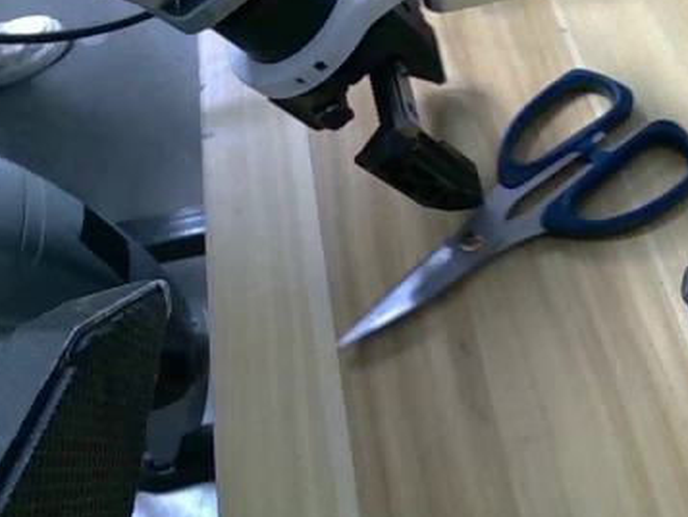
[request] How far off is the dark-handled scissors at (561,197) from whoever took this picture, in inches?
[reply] About 12.9 in.
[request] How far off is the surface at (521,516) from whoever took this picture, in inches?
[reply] About 10.7 in.
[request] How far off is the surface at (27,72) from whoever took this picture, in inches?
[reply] About 55.3 in.
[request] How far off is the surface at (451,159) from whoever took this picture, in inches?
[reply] About 12.6 in.
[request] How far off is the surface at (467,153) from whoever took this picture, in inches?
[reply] About 14.0 in.
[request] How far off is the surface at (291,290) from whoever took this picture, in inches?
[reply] About 13.2 in.
